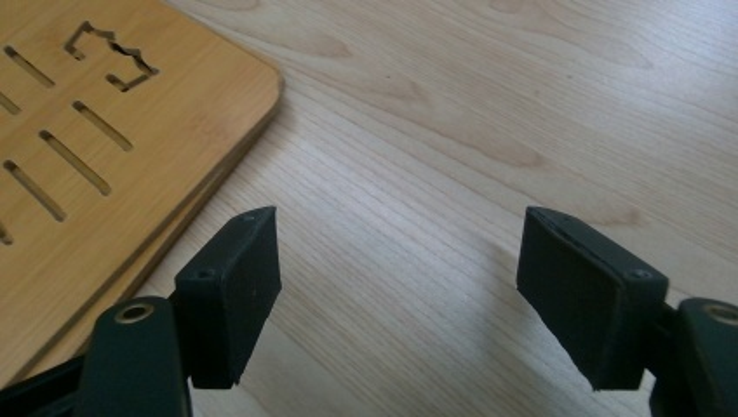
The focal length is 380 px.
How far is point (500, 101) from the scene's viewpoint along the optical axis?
13.6 cm

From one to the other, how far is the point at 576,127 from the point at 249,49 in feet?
0.42

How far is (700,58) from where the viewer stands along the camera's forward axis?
0.14 m

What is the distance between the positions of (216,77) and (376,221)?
0.267ft

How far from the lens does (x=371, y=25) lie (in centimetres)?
15.4

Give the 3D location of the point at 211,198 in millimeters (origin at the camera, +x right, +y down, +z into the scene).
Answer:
(-54, -3, 131)

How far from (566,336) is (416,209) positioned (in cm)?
5.9

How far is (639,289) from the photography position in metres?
0.06

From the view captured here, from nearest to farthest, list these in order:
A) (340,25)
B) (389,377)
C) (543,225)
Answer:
(543,225), (389,377), (340,25)

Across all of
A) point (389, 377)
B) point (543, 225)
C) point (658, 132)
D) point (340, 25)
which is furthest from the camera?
point (340, 25)

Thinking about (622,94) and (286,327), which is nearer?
(286,327)

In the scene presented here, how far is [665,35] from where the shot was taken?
0.14 meters

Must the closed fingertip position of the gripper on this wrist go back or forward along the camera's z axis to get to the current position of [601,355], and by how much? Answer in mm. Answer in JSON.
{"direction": "back", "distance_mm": 45}

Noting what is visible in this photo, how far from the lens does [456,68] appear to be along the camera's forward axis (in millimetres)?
142

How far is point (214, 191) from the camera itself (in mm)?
132

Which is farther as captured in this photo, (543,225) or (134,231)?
(134,231)

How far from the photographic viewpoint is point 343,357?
0.11m

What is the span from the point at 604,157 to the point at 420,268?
0.07m

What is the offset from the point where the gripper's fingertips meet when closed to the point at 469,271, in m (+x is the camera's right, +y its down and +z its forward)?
(0.022, 0.013, 0.002)

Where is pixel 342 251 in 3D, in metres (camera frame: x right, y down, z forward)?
(-0.008, 0.014, 0.120)

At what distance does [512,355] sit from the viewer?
0.10m

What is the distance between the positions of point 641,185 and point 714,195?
0.069 feet

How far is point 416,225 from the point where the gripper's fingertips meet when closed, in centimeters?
1.1

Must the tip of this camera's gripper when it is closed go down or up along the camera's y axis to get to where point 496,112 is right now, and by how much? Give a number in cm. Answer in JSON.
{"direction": "up", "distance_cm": 4.1}

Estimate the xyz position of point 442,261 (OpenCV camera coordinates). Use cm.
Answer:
(2.3, 1.6, 11.6)
